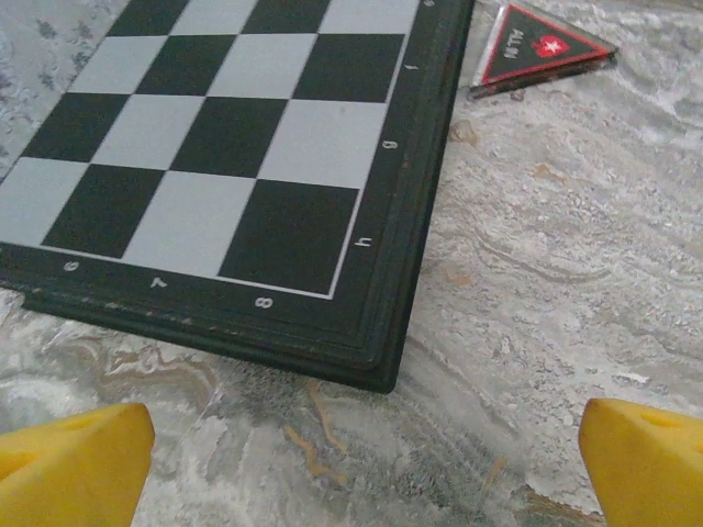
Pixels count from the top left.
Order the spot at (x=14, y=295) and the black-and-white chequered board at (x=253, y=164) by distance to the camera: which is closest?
black-and-white chequered board at (x=253, y=164)
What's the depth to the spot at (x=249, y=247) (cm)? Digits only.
14.5
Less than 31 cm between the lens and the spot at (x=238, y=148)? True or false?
True
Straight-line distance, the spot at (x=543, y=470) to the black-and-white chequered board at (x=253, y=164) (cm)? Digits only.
14.4
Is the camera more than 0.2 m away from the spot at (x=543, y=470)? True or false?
False
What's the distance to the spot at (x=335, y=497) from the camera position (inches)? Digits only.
5.6
